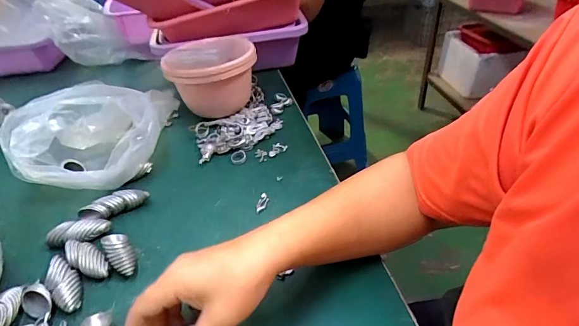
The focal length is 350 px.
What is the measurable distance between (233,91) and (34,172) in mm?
295

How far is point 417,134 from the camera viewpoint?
167.6 cm

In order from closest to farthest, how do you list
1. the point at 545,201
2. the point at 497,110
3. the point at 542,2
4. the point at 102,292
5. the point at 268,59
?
the point at 545,201, the point at 497,110, the point at 102,292, the point at 268,59, the point at 542,2

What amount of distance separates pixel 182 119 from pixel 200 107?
54 mm

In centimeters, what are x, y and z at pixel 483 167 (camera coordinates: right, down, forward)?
(14.1, 0.3, 25.7)

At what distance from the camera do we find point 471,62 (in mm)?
1370

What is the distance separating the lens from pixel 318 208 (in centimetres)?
32.1

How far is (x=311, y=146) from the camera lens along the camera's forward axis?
53.5 cm

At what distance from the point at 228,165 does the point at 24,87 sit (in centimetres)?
67.0

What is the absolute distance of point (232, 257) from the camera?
0.280 meters

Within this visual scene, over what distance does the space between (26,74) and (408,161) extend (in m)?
0.891

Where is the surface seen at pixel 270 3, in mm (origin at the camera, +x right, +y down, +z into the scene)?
(-34, -284, 630)

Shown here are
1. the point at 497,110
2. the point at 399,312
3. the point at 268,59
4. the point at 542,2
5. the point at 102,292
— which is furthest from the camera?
the point at 542,2

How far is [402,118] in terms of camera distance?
1656 millimetres

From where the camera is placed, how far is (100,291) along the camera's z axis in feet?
1.214

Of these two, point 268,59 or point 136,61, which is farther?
point 136,61

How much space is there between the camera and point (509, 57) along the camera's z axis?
1240 millimetres

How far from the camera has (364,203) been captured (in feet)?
1.067

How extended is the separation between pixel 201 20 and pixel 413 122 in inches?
50.03

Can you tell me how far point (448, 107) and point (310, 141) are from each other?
138.4 cm

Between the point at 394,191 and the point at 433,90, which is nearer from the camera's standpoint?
the point at 394,191

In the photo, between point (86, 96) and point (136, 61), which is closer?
point (86, 96)

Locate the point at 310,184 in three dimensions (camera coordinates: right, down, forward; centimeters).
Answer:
(2.7, 2.8, 47.3)
